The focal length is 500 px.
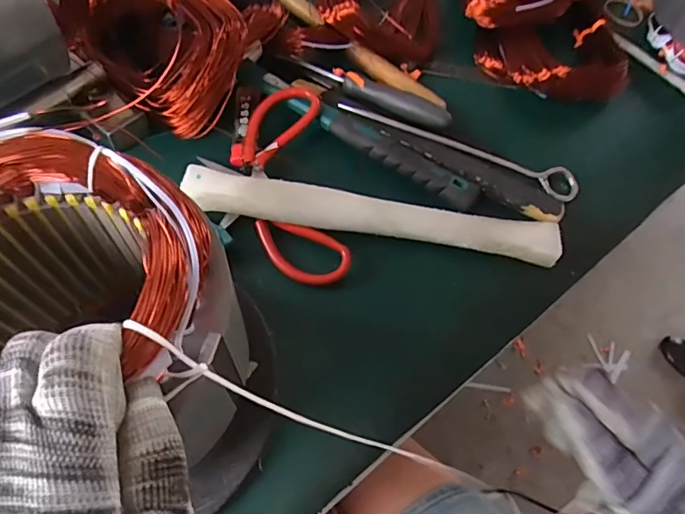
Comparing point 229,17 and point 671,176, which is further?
point 671,176

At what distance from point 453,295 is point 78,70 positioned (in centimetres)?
36.0

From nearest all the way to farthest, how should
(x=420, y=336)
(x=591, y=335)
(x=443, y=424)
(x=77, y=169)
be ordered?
(x=77, y=169), (x=420, y=336), (x=443, y=424), (x=591, y=335)

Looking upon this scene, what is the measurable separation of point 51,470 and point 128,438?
27 mm

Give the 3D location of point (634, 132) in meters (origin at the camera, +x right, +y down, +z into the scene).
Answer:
(0.294, -0.126, 0.499)

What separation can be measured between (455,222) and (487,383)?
80.3cm

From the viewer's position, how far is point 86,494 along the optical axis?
14.3 cm

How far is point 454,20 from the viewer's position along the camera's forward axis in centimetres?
52.5

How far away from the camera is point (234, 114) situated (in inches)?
17.78

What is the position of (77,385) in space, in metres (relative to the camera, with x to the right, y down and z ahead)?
(-0.082, 0.040, 0.154)

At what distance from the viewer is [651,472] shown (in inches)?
10.90

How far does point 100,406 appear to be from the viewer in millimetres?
156

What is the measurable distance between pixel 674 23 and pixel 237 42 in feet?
1.40

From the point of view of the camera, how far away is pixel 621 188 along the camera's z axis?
0.49m

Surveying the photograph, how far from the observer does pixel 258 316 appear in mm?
358

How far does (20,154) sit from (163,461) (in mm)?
147

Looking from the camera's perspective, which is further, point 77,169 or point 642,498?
point 642,498

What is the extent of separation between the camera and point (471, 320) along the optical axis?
1.265 ft

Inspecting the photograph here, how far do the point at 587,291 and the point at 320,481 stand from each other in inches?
39.40

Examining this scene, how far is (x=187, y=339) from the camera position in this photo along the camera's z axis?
21.9 centimetres

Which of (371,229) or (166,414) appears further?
(371,229)

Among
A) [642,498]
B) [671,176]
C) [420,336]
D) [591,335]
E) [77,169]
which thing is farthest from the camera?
[591,335]

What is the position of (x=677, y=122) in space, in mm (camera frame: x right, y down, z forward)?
(326, -131, 481)
